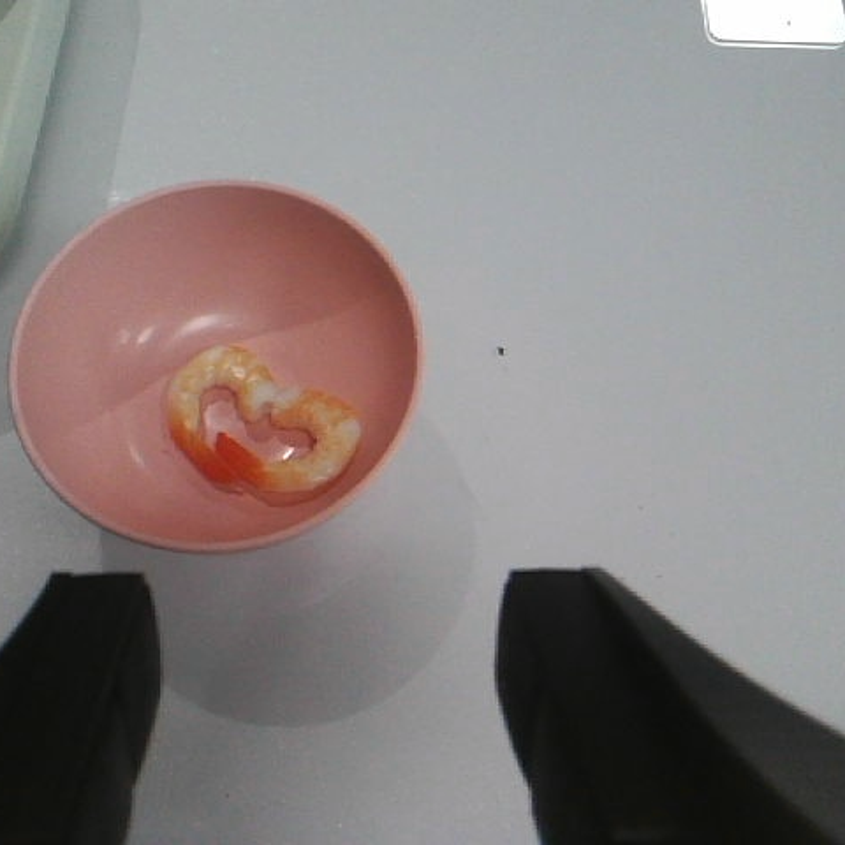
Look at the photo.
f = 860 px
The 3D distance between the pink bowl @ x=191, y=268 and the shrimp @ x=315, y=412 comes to 2.8 inches.
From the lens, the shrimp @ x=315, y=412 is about 12.5 inches away.
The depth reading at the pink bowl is 12.8 inches.
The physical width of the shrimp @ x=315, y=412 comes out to 1.6 inches.
